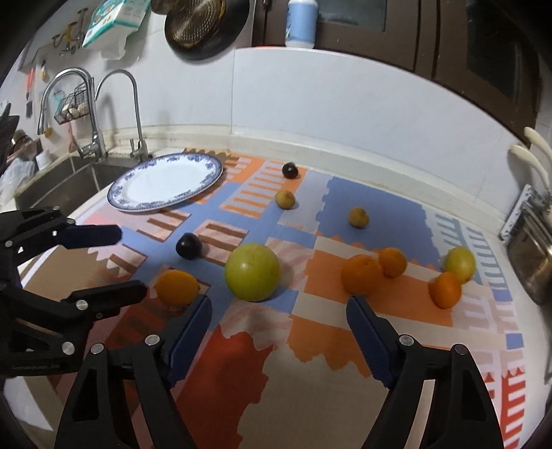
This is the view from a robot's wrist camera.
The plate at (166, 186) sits 0.314 meters from the camera.
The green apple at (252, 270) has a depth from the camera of 0.159 meters.
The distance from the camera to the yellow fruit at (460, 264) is 0.188 meters.
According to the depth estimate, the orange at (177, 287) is 0.154 meters from the camera.
